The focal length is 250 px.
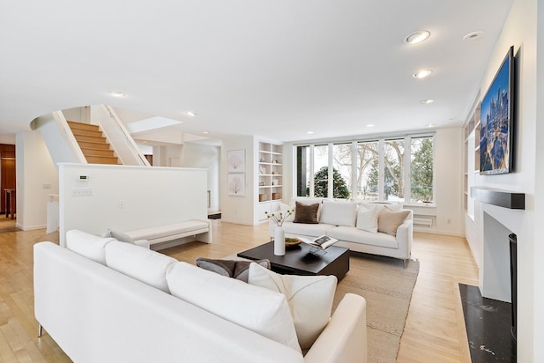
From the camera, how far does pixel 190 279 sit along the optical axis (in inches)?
47.8

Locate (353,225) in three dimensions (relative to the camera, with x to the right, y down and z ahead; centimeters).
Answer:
(142, 76, 434)

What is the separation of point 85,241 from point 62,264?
0.74 feet

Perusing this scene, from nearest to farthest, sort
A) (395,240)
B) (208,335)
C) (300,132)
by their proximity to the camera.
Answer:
(208,335) < (395,240) < (300,132)

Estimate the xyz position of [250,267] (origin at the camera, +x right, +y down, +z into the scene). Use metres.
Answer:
(-0.11, 0.44, 1.29)

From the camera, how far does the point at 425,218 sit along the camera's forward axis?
569 centimetres

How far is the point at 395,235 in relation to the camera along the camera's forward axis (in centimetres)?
367

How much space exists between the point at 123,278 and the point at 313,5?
1.96 meters

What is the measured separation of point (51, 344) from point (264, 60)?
291 centimetres

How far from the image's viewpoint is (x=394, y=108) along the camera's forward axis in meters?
3.98

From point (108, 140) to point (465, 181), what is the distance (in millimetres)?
8043

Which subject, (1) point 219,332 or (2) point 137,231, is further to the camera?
(2) point 137,231

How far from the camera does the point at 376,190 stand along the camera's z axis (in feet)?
21.0

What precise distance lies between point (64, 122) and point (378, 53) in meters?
5.82

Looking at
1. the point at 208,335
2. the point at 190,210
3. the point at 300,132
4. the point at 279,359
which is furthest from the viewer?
the point at 300,132

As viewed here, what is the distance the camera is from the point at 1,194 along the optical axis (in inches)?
312

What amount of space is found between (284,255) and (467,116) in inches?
159

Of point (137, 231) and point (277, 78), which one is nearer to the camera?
point (277, 78)

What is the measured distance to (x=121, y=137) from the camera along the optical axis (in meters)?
5.96

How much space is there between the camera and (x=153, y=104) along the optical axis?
376cm

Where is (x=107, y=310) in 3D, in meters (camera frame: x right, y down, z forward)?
(-0.87, 0.68, 1.35)

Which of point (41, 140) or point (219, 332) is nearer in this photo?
point (219, 332)

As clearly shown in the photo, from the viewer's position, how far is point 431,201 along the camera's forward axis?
574cm
